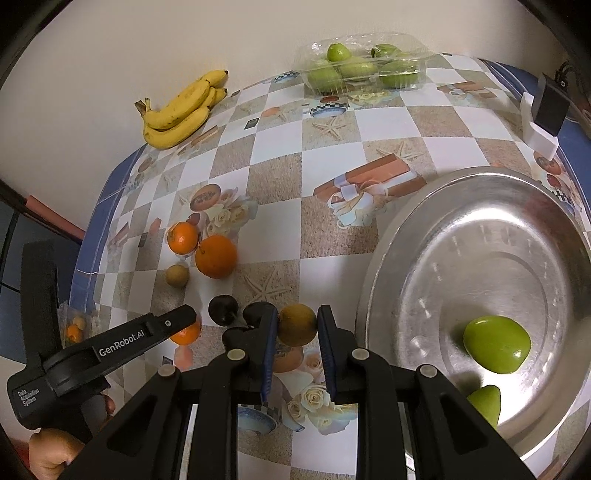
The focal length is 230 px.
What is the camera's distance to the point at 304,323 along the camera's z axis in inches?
4.85

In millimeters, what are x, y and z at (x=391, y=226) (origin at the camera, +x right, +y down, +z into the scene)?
(64, -18, 140)

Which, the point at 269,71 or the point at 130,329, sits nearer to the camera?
the point at 130,329

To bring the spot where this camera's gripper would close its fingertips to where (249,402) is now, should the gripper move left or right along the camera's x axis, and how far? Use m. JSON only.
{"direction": "left", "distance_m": 0.017}

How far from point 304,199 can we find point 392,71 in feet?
0.692

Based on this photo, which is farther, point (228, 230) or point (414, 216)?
point (228, 230)

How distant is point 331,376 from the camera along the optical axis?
0.243ft

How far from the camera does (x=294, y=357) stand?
0.538ft

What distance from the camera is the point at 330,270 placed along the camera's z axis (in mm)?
178

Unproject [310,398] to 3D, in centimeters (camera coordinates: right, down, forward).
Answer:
(1.2, 10.9, 14.6)

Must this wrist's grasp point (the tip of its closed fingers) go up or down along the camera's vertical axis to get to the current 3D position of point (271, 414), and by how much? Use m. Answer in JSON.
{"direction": "down", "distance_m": 0.094}

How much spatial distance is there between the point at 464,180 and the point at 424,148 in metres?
0.073

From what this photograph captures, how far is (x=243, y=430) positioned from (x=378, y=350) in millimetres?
139

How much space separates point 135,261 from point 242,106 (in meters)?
0.319

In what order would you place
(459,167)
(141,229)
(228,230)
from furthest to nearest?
(141,229), (228,230), (459,167)

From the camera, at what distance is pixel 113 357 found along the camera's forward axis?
80 mm

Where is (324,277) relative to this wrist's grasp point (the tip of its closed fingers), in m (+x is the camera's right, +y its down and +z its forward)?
(0.023, -0.018, 0.049)

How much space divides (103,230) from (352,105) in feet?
1.888

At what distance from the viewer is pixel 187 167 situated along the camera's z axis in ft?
1.032

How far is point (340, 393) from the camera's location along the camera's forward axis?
0.065 m

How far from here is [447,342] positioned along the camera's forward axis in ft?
0.412

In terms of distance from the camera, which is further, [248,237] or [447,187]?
[248,237]

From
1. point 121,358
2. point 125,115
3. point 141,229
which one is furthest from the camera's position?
point 125,115

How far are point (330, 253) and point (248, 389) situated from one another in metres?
0.134

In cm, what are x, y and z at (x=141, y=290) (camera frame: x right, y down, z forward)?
(-21.3, 5.0, 26.1)

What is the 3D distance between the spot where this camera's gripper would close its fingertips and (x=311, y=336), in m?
0.015

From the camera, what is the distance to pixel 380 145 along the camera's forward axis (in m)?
0.200
